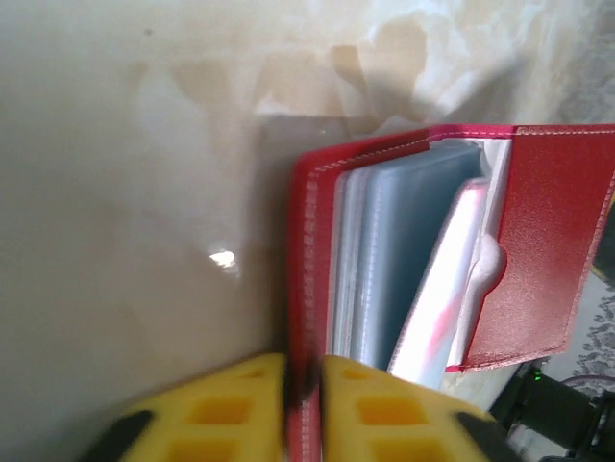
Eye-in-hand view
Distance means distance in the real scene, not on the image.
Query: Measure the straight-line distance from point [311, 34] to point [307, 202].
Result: around 3.3 centimeters
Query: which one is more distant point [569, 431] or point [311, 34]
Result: point [569, 431]
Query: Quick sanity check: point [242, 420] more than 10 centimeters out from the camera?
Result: no
